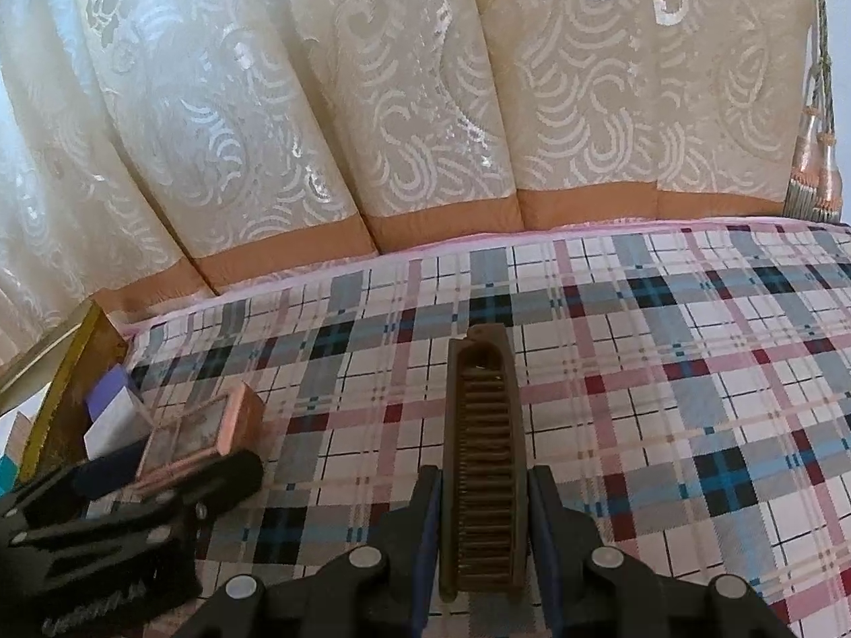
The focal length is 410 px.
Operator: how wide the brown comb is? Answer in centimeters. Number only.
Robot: 2.5
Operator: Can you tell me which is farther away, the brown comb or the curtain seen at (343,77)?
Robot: curtain
